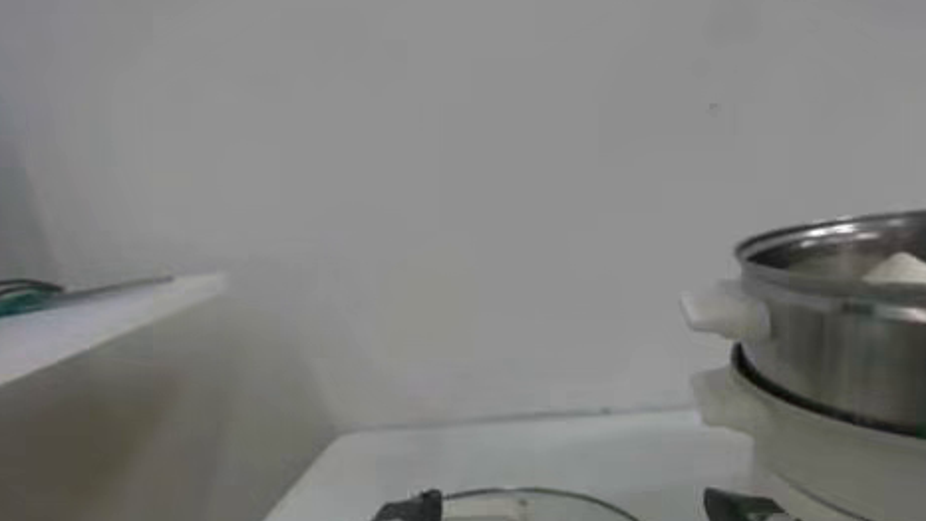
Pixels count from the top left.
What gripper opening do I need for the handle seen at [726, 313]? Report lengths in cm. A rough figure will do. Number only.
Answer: 5
